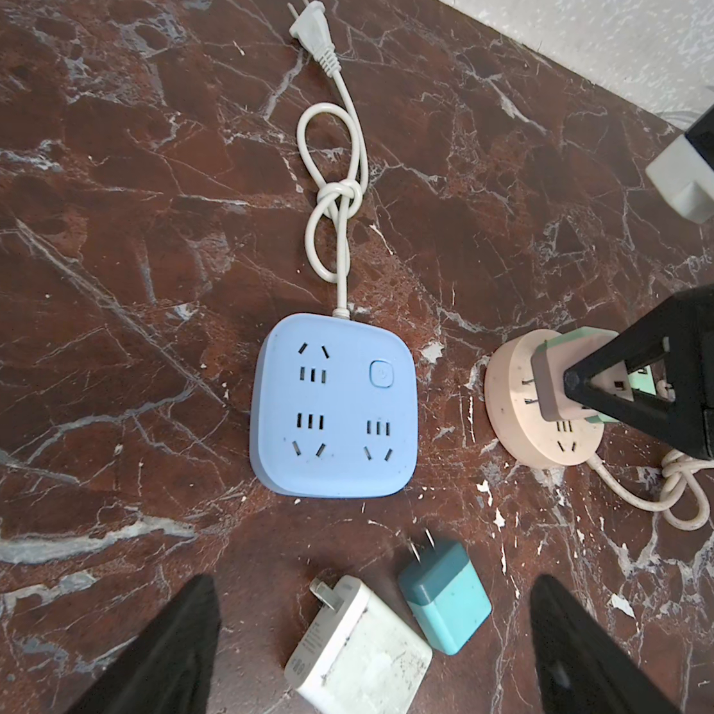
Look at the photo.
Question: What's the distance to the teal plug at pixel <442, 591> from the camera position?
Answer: 25.2 cm

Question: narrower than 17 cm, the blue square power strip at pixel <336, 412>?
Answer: yep

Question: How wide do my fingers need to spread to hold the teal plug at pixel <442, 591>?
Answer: 4.4 cm

